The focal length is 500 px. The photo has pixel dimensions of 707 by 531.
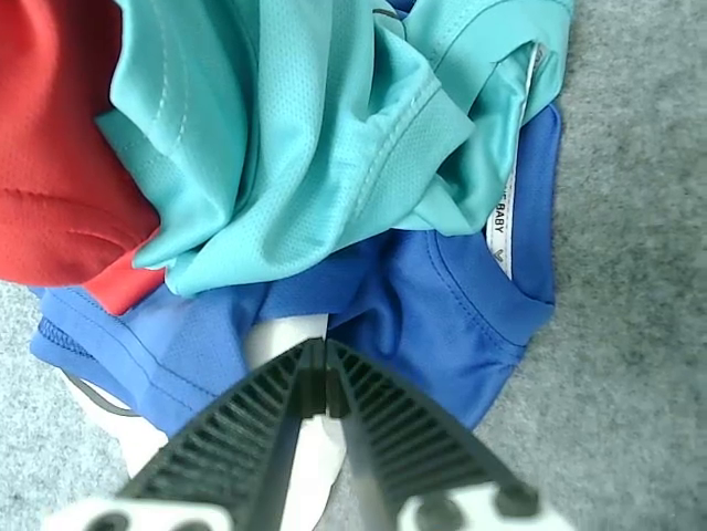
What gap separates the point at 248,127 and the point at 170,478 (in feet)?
0.316

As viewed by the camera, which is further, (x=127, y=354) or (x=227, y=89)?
(x=127, y=354)

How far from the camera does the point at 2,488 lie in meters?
0.284

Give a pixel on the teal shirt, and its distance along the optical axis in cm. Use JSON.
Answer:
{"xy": [299, 133], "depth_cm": 13.9}

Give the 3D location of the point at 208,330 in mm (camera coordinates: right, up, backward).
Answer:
(-45, -20, -156)

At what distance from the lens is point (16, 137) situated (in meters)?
0.114

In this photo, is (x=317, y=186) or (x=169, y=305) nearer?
(x=317, y=186)

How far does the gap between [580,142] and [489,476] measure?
17.4cm

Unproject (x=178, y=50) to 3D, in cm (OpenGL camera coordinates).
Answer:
(-4.0, 5.0, -11.6)

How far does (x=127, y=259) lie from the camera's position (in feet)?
0.572

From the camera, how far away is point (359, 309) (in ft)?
0.686

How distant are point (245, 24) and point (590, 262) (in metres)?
0.160

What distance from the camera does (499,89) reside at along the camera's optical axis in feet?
0.628

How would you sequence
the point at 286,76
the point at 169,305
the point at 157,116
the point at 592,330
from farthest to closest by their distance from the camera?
1. the point at 592,330
2. the point at 169,305
3. the point at 286,76
4. the point at 157,116

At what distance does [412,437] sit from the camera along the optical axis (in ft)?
0.307

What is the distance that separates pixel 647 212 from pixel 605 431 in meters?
0.090

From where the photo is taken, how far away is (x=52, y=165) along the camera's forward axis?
0.405 ft

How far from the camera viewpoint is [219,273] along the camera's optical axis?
0.493 ft

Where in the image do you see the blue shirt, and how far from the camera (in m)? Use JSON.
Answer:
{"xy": [442, 300], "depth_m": 0.217}
